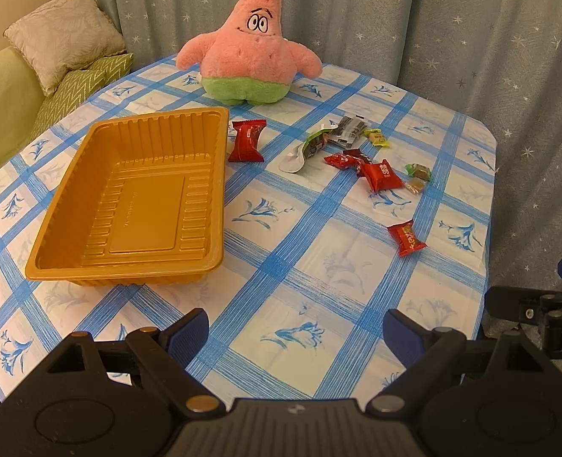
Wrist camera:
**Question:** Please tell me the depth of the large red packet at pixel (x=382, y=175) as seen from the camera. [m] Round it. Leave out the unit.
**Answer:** 0.39

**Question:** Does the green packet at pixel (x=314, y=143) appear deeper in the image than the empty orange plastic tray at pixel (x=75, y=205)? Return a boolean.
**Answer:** true

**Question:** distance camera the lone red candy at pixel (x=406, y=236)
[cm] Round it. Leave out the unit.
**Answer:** 34

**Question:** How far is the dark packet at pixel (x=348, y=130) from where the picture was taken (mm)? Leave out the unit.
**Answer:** 460

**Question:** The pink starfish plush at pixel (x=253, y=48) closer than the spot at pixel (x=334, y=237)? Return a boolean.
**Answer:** false

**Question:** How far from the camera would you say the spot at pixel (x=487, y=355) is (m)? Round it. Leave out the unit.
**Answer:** 0.08

